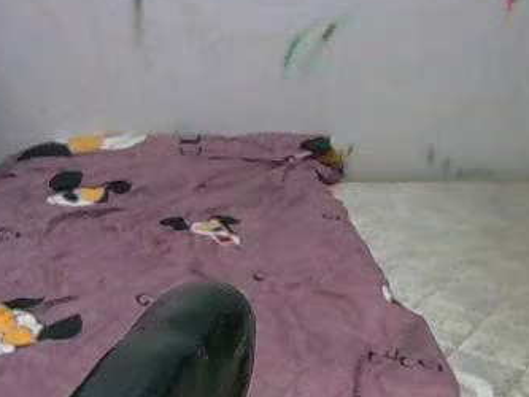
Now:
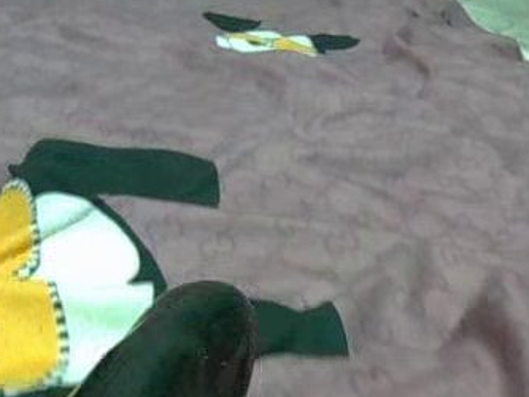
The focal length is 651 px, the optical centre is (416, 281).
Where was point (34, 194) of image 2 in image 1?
out of view
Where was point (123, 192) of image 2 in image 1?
out of view
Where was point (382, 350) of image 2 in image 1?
out of view
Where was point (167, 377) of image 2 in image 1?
on the gripper
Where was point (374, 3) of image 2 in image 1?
[333, 346]
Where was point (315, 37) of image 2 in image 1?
out of view
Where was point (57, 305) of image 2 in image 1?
out of view
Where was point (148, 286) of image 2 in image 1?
out of view
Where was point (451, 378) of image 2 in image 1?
out of view
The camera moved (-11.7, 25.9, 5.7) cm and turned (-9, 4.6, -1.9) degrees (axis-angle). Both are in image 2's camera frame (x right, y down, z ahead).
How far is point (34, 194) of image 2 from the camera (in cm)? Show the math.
Same point in image 1: out of view, so can't triangulate
Depth ≈ 31.1 cm
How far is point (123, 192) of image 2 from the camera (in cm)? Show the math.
Same point in image 1: out of view, so can't triangulate
Depth ≈ 32.6 cm
